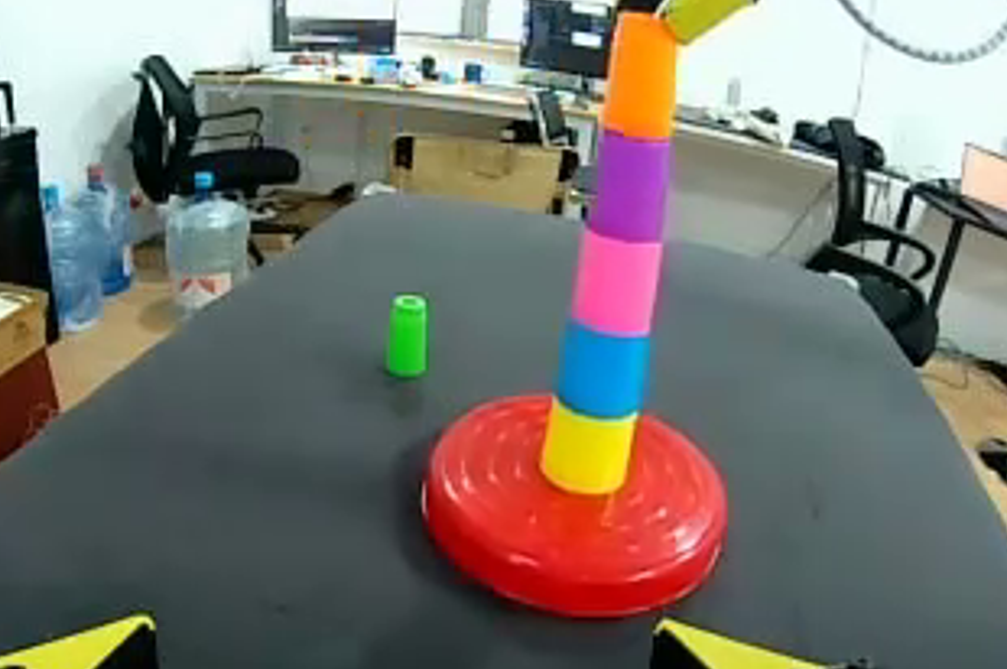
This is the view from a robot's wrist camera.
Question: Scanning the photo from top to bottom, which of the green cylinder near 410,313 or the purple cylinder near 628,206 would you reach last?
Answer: the green cylinder

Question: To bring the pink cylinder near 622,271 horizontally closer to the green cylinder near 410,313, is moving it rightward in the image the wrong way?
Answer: yes

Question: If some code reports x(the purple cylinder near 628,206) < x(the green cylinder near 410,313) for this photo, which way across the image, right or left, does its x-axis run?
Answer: left

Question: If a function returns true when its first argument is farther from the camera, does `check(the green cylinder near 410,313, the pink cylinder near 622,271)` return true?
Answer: yes

